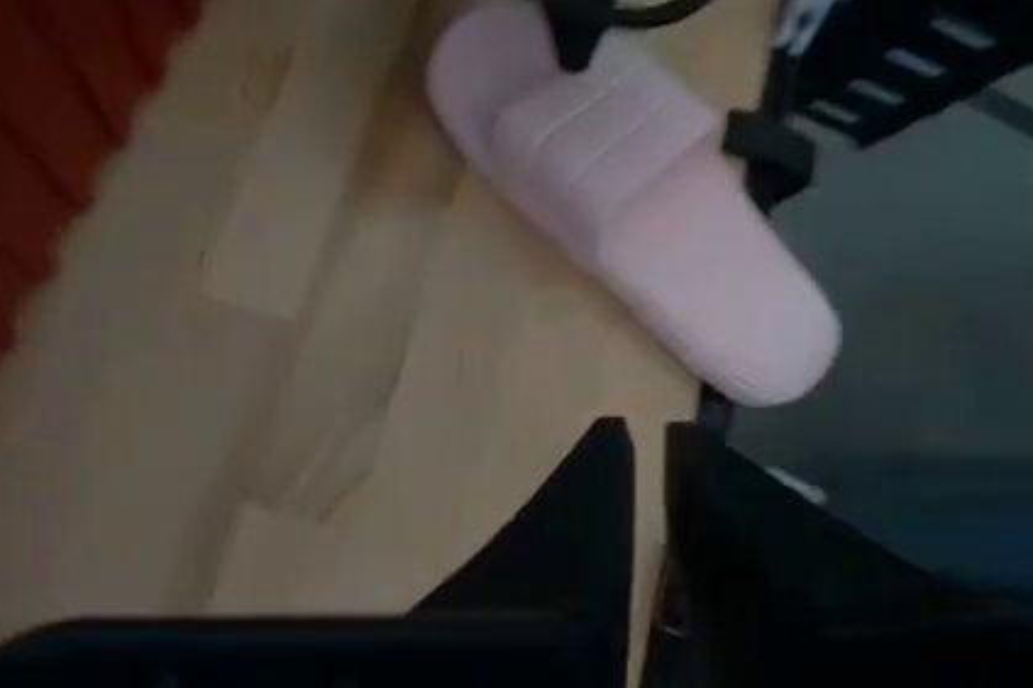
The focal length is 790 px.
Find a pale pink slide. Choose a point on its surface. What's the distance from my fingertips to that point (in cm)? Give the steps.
Where the fingertips would meet: at (648, 465), depth ~ 11.0 cm
Pale pink slide: at (594, 145), depth ~ 39.3 cm
Forward = object depth - fingertip depth = 39.3 - 11.0 = 28.3 cm
Right of the fingertips ~ 0.0 cm
Down from the fingertips ~ -11.0 cm
Total distance = sqrt(forward**2 + right**2 + down**2) = sqrt(28.3**2 + 0.0**2 + (-11.0)**2) = 30.4 cm
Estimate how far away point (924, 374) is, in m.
1.567
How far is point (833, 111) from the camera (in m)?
0.680
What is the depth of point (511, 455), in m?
0.380
